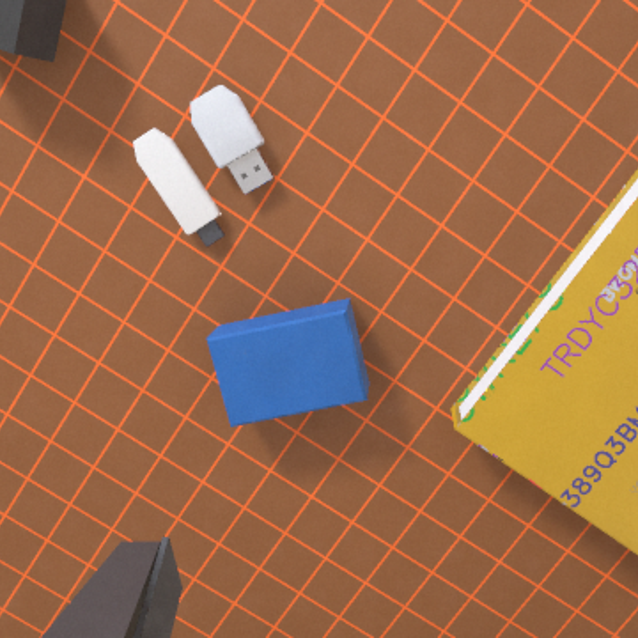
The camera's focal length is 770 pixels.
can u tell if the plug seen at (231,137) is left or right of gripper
left
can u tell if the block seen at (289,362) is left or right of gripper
left
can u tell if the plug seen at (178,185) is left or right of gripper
left
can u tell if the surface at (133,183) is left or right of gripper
left
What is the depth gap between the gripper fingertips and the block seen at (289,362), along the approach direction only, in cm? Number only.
12.2
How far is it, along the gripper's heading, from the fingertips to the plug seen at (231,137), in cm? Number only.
16.4
